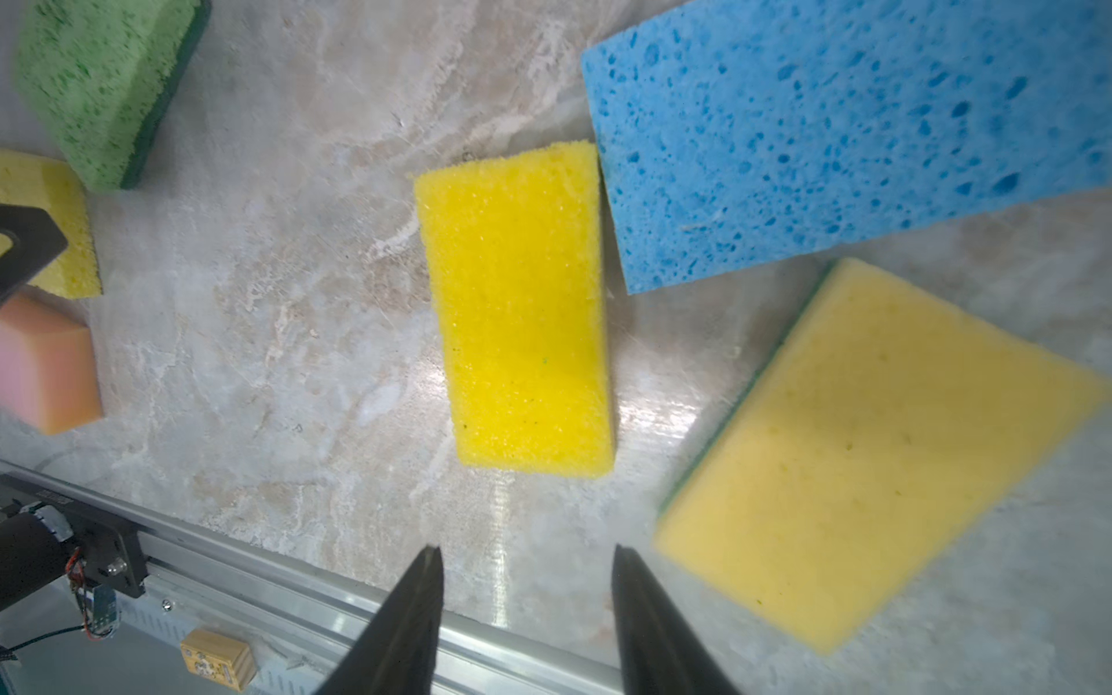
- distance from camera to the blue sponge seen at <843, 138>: 4.3 inches
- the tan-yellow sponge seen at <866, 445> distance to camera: 4.7 inches
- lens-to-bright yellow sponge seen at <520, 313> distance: 5.8 inches
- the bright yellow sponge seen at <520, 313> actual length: 4.5 inches
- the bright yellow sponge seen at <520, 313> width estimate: 2.6 inches
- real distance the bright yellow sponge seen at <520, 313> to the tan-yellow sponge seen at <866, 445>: 4.7 inches
